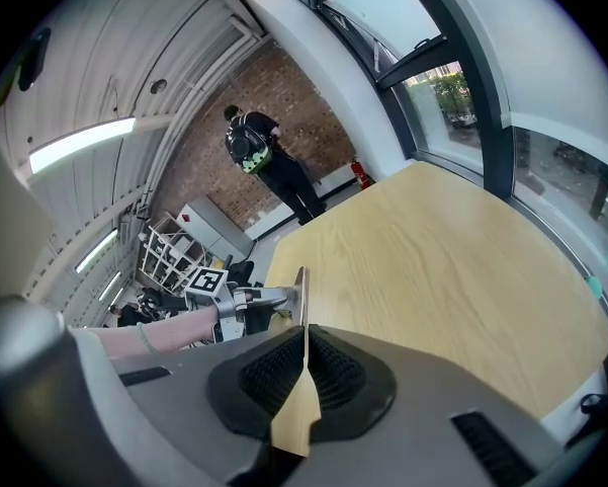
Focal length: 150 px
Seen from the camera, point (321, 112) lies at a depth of 1.8 m.
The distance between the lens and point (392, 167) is 1.2 m.
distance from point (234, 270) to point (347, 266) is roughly 1.3 m
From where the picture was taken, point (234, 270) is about 1.4 m away.
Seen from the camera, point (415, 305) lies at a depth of 0.2 m.
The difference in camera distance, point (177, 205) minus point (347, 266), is 2.5 m.
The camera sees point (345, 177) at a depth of 2.3 m.
